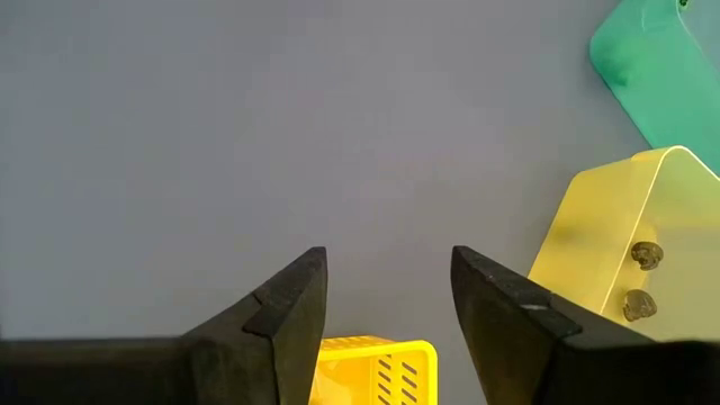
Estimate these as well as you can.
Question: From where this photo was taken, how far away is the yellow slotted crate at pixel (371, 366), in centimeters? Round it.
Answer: ~22 cm

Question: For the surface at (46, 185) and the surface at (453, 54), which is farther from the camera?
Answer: The surface at (453, 54)

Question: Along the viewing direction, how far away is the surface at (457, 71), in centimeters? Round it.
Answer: ~25 cm

